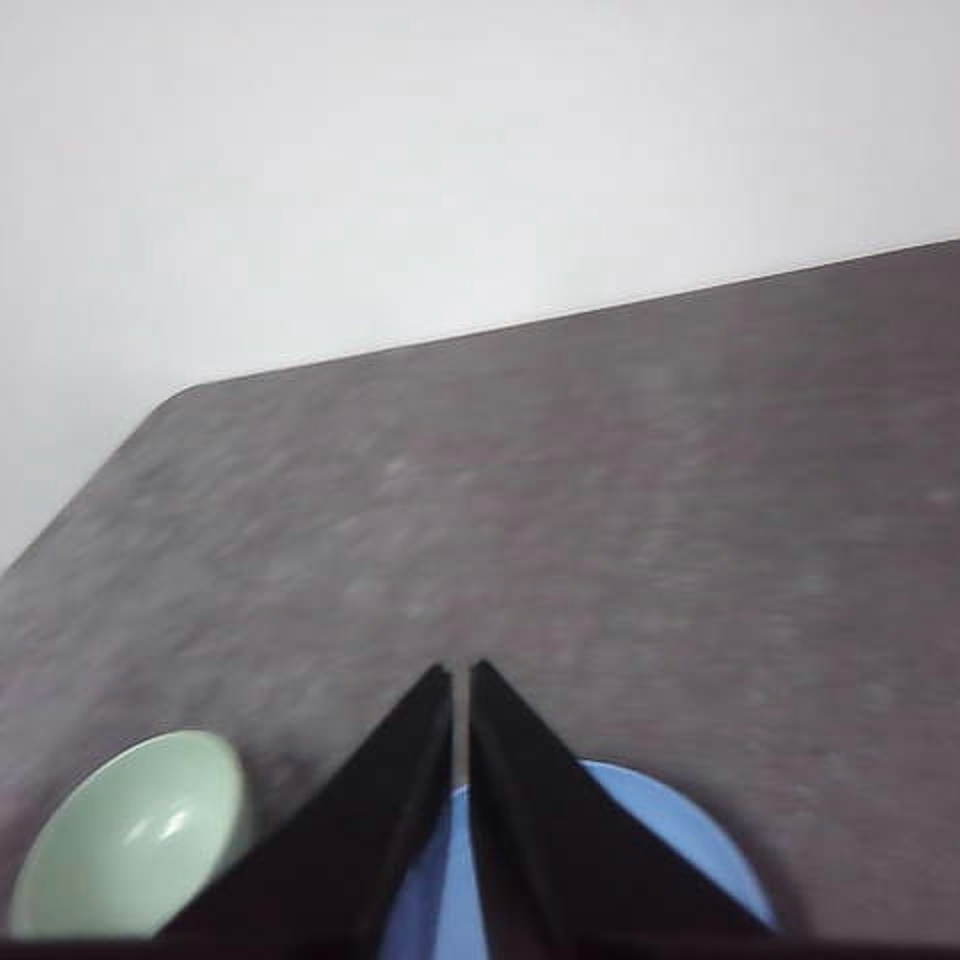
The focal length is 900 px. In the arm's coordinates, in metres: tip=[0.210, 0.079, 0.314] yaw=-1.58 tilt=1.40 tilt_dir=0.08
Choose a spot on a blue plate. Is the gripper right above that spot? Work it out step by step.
Blue plate: at (687, 829)
Going straight down, the gripper lands: below the image
Gap right in the image ~ -0.015 m
Gap up in the image ~ 0.163 m
Image right, in the arm's axes = (cos(yaw), sin(yaw)) = (cos(-1.58), sin(-1.58)) = (-0.009, -1.000)
Image up, in the arm's axes = (-sin(yaw), cos(yaw)) = (1.000, -0.009)
Move = gap right * image right + gap up * image up = -0.015 * (-0.009, -1.000) + 0.163 * (1.000, -0.009) = (0.163, 0.014) m
Goal = tip + move = (0.210, 0.079) + (0.163, 0.014) = (0.373, 0.093) m
Distance to move = sqrt(0.163**2 + 0.014**2) = 0.164 m
Lined up (within 0.02 m)? 0.164 >= 0.02, so no
